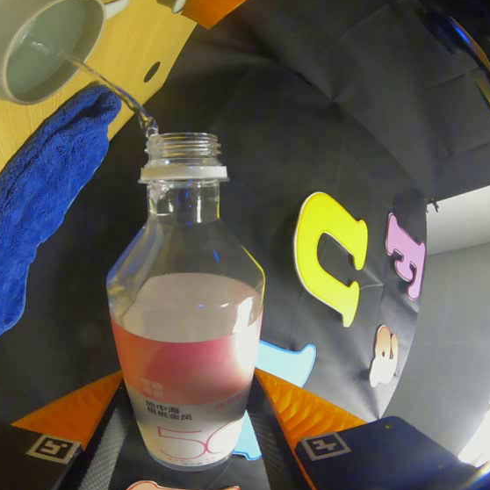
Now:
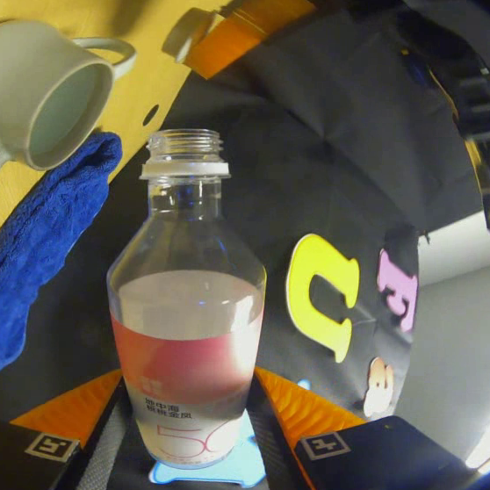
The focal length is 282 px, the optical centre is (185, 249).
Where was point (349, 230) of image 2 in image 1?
[358, 190]
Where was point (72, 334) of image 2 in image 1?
[74, 294]
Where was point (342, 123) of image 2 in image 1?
[351, 83]
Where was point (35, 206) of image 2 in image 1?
[29, 159]
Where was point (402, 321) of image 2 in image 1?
[409, 289]
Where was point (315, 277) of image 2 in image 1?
[324, 236]
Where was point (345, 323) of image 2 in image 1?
[353, 286]
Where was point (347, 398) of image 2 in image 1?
[352, 366]
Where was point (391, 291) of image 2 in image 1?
[399, 256]
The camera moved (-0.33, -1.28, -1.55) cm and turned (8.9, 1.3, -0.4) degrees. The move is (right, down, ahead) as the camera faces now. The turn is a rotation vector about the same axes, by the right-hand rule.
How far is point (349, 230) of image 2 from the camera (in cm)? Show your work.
Same point in image 1: (358, 190)
Lens distortion: too large to triangulate
Estimated depth ~ 71.1 cm
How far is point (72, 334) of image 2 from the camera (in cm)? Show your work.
Same point in image 1: (74, 294)
Lens distortion: too large to triangulate
Estimated depth ~ 42.9 cm
